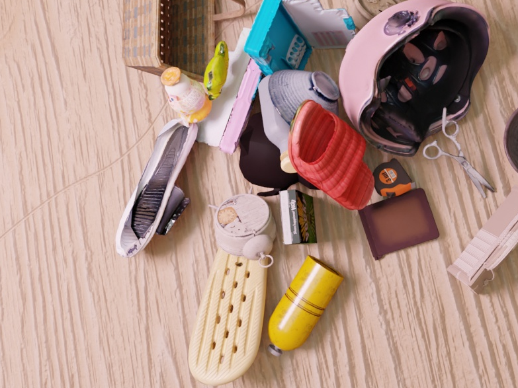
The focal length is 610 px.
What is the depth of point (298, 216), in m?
0.960
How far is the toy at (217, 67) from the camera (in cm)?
102.9
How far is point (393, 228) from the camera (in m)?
0.998
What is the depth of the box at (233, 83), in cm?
105.9
